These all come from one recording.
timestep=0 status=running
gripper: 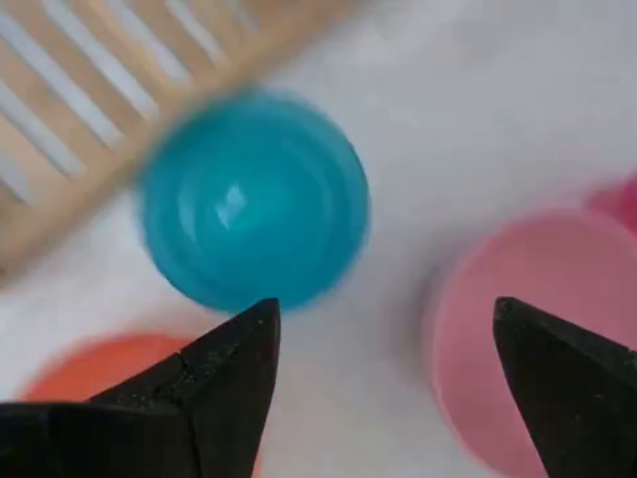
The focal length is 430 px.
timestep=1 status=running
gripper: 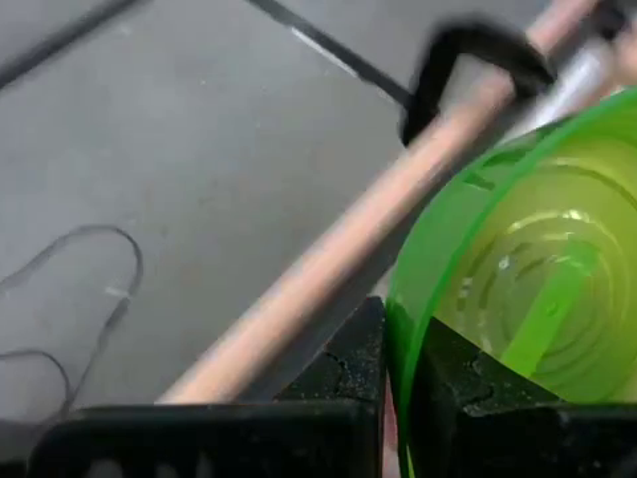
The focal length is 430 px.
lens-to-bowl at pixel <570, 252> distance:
12.1 cm.
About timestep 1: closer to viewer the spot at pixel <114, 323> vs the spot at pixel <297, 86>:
The spot at pixel <114, 323>.
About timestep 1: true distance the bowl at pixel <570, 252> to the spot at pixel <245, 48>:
157.4 cm.
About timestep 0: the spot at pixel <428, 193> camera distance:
29.9 cm.
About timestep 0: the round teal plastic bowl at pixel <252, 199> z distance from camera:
27.0 cm.
